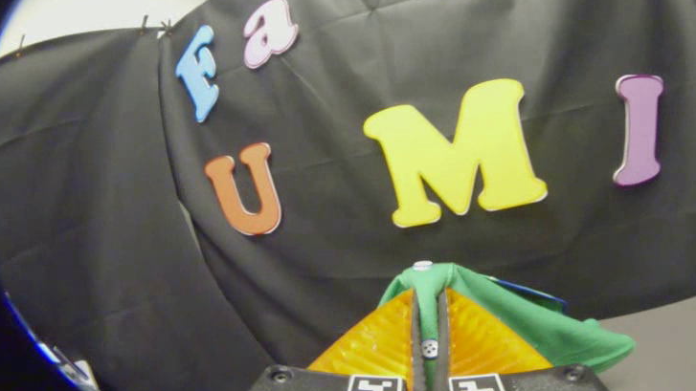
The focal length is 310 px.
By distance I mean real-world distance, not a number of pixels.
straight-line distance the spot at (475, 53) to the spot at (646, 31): 43.5 cm
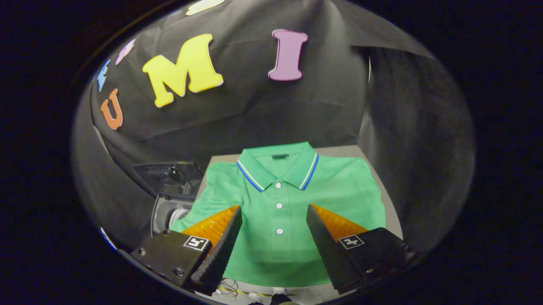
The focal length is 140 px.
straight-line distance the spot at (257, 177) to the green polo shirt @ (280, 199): 6.6 cm
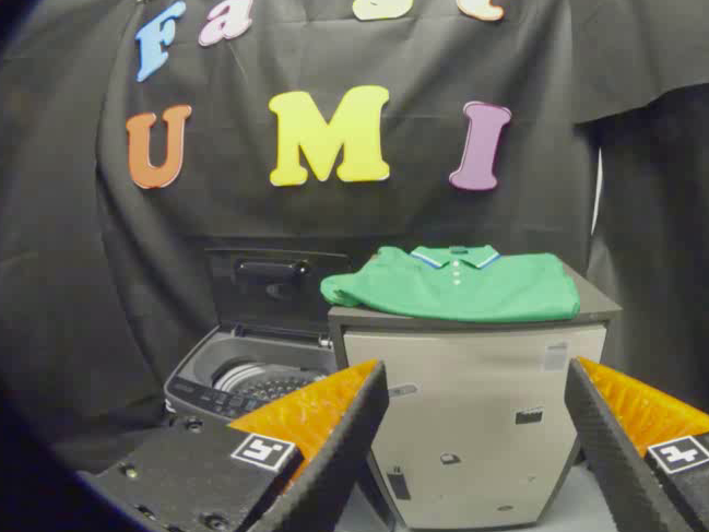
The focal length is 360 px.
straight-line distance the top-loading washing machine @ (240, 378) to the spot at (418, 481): 42.7 cm
